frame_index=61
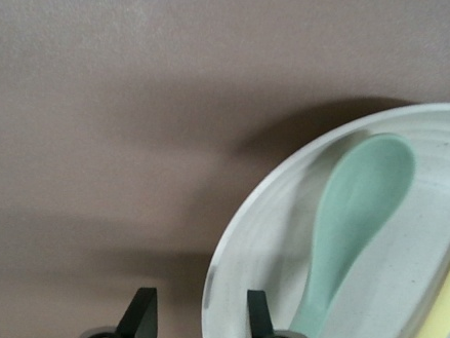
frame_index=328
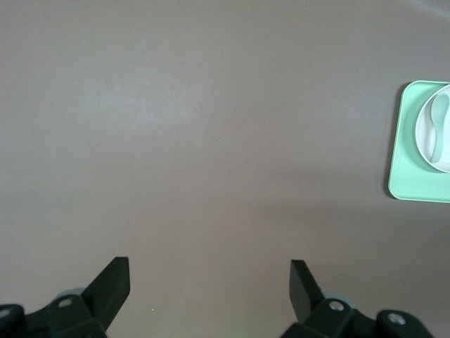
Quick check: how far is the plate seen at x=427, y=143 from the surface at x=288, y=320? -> About 52.6 centimeters
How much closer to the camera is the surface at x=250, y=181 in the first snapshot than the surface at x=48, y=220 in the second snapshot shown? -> 46.1 centimeters
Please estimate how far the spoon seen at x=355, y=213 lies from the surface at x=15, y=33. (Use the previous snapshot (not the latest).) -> About 16.7 centimeters
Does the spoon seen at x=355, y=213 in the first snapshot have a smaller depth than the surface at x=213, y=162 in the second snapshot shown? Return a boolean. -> True
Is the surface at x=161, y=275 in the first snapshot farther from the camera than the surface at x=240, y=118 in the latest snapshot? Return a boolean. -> False
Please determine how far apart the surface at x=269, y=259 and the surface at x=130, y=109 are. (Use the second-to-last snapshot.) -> About 9.5 centimeters
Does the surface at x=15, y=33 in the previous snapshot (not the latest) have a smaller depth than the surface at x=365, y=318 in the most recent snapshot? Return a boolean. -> False
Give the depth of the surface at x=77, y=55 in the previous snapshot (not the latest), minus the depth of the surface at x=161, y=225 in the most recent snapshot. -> -47.8 centimeters
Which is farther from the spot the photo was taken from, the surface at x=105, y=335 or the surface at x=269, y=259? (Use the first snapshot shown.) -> The surface at x=269, y=259
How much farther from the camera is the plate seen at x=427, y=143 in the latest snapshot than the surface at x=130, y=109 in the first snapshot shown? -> 42.4 centimeters
